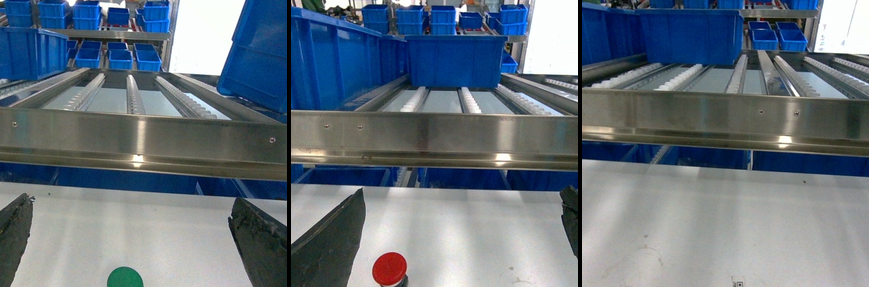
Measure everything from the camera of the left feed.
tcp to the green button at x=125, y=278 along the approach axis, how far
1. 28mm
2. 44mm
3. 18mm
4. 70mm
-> 4
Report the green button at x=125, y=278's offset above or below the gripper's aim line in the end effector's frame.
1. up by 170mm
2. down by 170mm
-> 2
